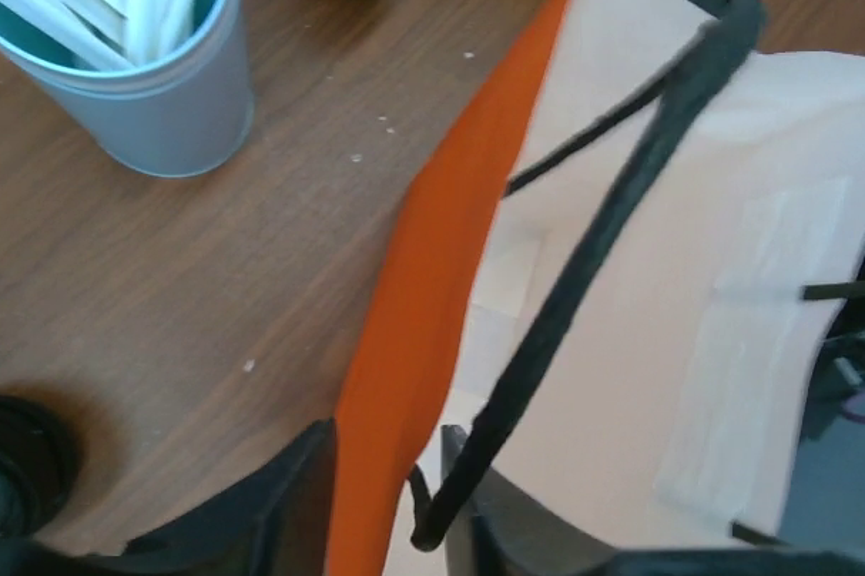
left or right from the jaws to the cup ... left
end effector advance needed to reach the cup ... 18.0 cm
